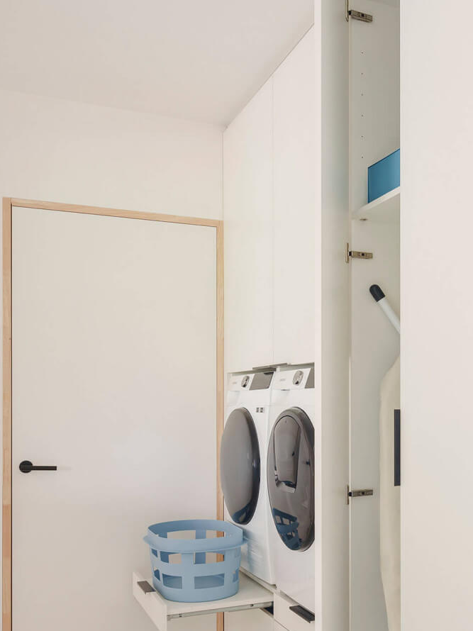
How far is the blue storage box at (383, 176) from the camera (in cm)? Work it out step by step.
Opposite edges: (399, 149), (368, 203)
Actual span ≈ 16.1 cm
Apparent span = √((399 - 368)² + (203 - 149)²) = 62 px
Focal length ≈ 690 px
Depth = focal length × actual span / apparent span = 690 × 16.1 / 62 = 179.2 cm
